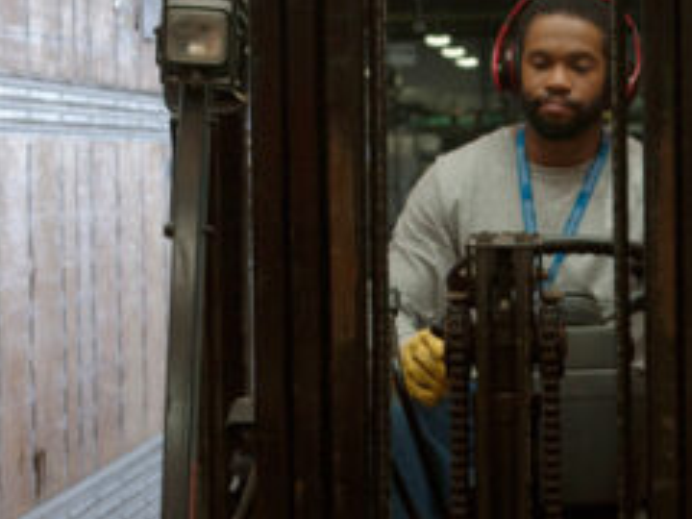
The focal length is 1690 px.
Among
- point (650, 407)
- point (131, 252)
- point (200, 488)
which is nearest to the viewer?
point (650, 407)

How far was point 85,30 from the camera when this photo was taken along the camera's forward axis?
6.08m

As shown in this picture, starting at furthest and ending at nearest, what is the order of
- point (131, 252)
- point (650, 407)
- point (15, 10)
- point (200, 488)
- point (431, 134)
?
point (431, 134)
point (131, 252)
point (15, 10)
point (200, 488)
point (650, 407)

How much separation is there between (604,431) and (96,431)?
2.64 m

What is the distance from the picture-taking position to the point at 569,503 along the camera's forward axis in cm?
396

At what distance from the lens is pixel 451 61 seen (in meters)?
28.1

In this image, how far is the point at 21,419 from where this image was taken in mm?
5147

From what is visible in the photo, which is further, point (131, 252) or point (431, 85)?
point (431, 85)

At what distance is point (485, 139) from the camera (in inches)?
175

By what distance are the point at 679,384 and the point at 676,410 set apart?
52 mm

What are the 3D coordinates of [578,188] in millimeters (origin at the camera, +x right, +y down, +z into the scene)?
(584, -178, 4232)

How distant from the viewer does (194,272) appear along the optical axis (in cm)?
330

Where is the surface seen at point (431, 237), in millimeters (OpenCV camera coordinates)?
(223, -56, 4418)

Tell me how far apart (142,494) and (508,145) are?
2854mm

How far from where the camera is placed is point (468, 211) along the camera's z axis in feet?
14.2

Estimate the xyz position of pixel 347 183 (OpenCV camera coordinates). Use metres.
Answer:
(0.00, -0.15, 3.24)

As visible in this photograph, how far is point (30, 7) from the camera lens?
5328 millimetres

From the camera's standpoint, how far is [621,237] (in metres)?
3.36

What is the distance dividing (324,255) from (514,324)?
414 millimetres

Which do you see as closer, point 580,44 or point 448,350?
point 448,350

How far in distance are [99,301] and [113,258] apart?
28cm

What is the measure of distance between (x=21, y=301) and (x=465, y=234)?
154 centimetres
